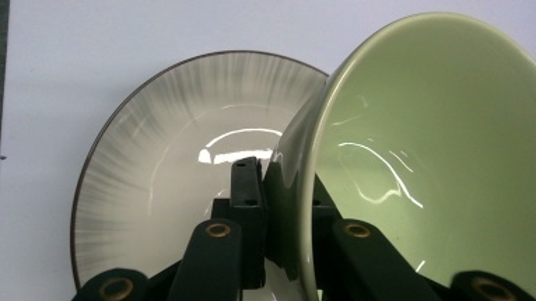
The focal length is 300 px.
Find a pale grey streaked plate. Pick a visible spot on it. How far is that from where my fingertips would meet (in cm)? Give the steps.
Where the fingertips would meet: pixel (265, 188), depth ≈ 11.4 cm
Pale grey streaked plate: pixel (205, 116), depth ≈ 17.1 cm
Ahead = object depth - fingertip depth = 17.1 - 11.4 = 5.7 cm
Right of the fingertips ≈ -2.9 cm
Down from the fingertips ≈ -3.6 cm
Total distance = √(ahead² + right² + down²) = √(5.7² + (-2.9)² + (-3.6)²) = 7.3 cm
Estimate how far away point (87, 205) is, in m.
0.125
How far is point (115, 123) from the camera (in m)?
0.134
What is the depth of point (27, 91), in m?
0.156
